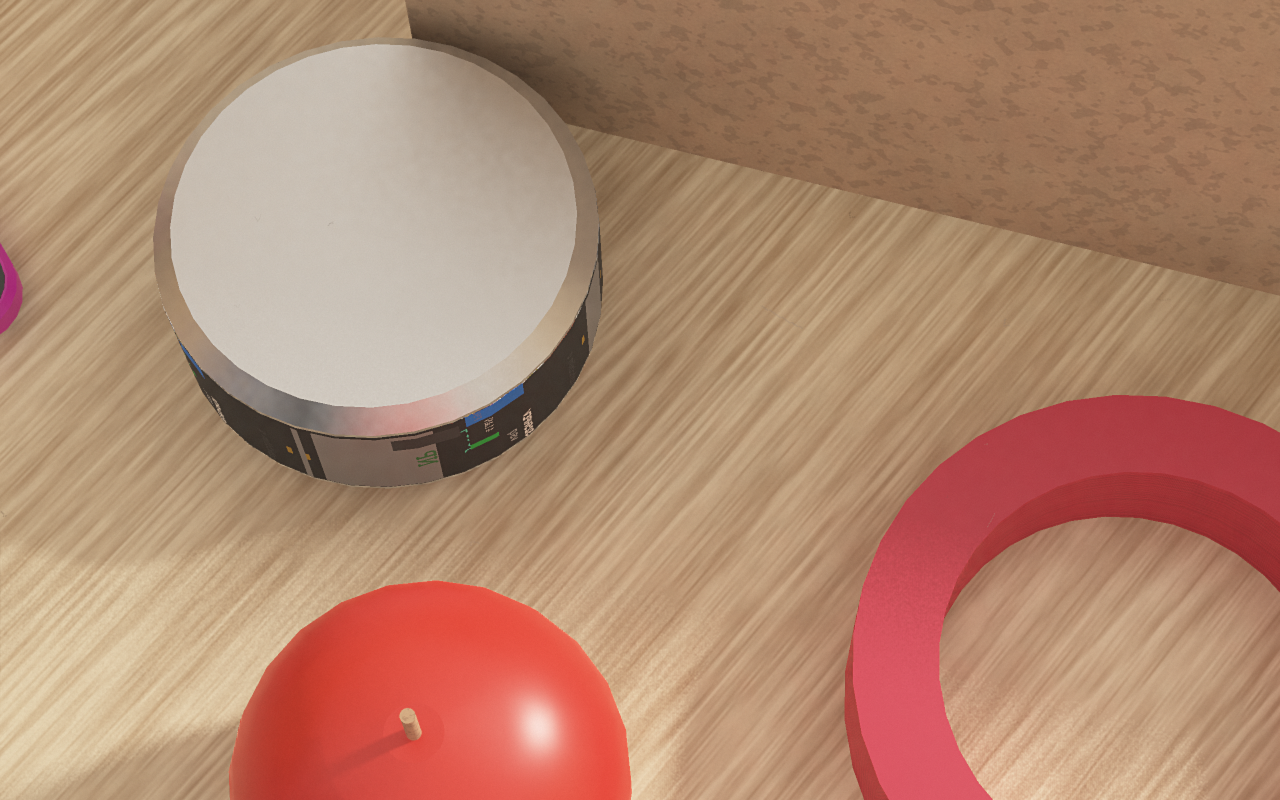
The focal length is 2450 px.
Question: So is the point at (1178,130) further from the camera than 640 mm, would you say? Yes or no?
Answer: no

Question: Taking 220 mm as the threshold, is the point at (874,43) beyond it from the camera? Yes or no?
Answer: yes

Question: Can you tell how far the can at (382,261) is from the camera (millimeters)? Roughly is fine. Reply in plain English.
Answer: Its depth is about 461 mm.

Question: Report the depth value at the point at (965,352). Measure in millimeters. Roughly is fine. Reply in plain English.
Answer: The point at (965,352) sits about 490 mm away.

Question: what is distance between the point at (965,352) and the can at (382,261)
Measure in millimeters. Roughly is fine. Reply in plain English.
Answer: ~118 mm

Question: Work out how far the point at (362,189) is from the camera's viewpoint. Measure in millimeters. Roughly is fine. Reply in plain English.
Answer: Looks like 467 mm.

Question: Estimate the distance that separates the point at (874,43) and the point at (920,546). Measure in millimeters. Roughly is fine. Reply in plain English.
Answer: Estimated: 93 mm.

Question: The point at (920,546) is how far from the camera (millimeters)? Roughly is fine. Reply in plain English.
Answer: I'd estimate 449 mm.

